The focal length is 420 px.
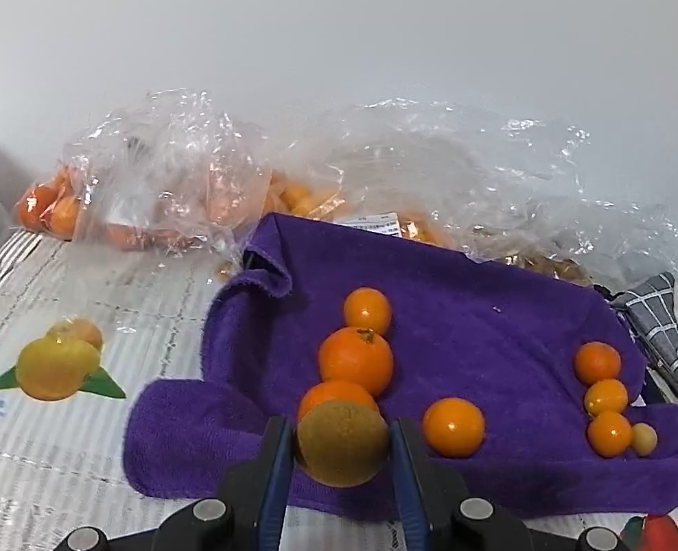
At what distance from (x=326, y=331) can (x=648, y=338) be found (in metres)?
0.34

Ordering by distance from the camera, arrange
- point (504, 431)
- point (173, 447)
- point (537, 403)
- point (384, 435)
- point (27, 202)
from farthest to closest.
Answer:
point (27, 202)
point (537, 403)
point (504, 431)
point (173, 447)
point (384, 435)

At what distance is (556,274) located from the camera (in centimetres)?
39.8

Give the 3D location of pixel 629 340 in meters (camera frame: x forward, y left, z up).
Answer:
(0.314, -0.264, -0.051)

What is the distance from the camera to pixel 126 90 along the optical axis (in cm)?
37.2

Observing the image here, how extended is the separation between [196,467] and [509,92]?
44.2 centimetres

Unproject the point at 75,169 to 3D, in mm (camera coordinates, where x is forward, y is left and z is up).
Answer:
(285, 210, 91)

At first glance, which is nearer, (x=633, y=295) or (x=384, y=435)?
(x=384, y=435)

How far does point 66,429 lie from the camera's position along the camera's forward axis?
0.17 meters

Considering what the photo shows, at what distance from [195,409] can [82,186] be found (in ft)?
0.74

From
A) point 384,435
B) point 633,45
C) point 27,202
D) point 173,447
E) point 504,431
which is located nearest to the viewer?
point 384,435

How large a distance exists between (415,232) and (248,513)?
1.033 ft

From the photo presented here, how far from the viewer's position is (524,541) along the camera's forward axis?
0.06m

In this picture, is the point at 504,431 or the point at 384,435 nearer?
the point at 384,435

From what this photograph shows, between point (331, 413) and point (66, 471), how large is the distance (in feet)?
0.48

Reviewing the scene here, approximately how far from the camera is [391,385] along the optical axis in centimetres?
24.9

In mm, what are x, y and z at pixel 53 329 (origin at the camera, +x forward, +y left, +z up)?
(223, 183, -29)

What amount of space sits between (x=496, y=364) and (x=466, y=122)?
0.758 ft

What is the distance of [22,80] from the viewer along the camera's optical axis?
0.34m

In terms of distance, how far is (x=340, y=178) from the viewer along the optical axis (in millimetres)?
347

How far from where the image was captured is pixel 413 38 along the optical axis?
36.8cm

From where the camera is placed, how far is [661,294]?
0.39 metres

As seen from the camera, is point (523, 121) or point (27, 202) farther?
point (523, 121)
